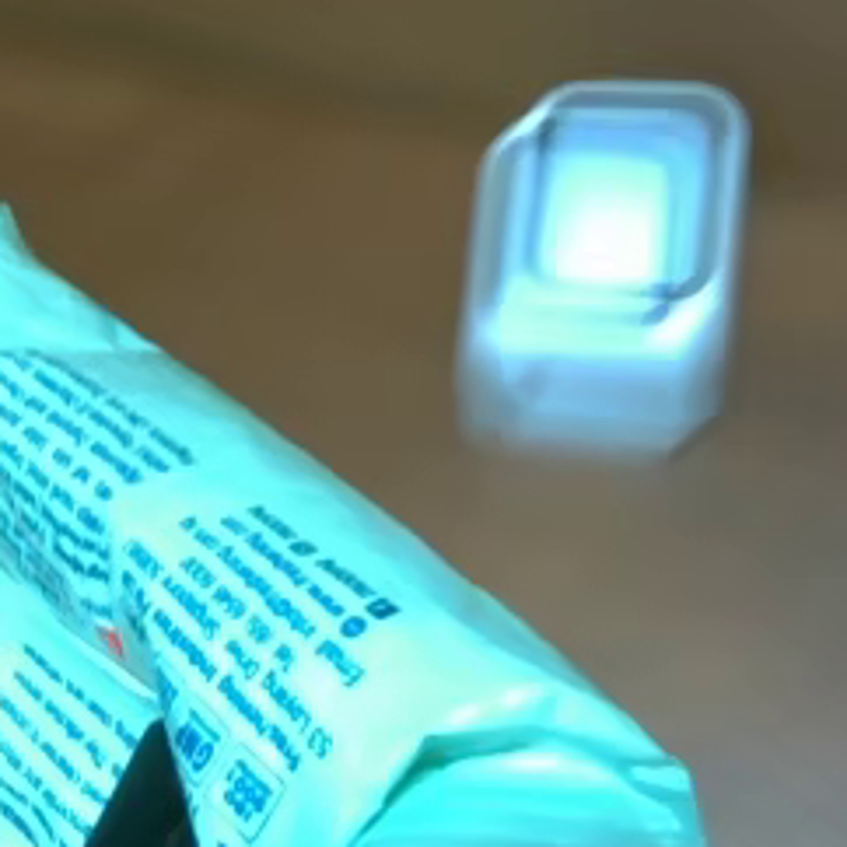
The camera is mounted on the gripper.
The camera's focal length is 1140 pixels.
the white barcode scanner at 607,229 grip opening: 104 mm
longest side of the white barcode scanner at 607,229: 157 mm
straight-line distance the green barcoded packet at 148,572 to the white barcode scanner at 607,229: 403 mm
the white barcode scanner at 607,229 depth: 459 mm
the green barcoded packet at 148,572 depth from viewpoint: 91 mm
